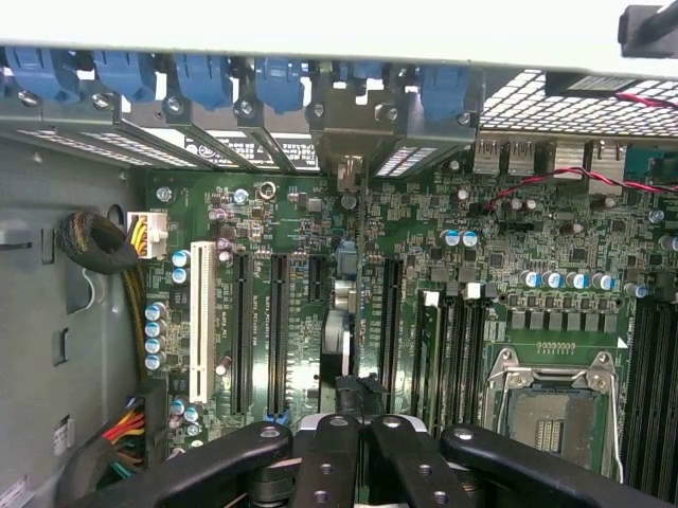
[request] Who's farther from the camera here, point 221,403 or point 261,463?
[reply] point 221,403
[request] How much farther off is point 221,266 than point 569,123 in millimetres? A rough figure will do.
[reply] 55 mm more distance.
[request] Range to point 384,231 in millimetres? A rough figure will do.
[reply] 229 mm, roughly.
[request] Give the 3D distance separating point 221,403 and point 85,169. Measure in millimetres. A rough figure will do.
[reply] That's roughly 139 mm.
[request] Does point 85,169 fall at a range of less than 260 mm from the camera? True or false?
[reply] true
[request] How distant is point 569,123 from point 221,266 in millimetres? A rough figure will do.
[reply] Approximately 180 mm.
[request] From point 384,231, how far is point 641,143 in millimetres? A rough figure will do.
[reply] 130 mm
